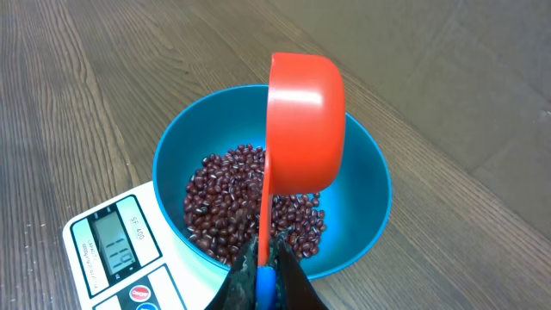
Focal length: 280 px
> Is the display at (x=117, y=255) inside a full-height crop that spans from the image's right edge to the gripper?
no
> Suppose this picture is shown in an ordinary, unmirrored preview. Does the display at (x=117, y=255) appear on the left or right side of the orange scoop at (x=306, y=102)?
left
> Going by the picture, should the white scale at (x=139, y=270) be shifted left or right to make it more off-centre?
left
